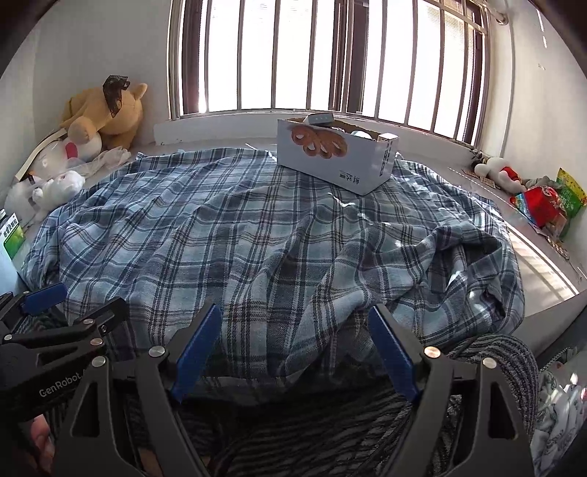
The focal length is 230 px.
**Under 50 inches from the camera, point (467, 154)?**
Yes.

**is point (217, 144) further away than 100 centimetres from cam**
No.

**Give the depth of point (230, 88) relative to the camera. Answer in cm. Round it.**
62 centimetres.

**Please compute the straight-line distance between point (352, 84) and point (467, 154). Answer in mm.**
521 millimetres.

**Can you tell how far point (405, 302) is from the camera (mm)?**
179 millimetres.

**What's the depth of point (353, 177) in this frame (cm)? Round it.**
34 centimetres.

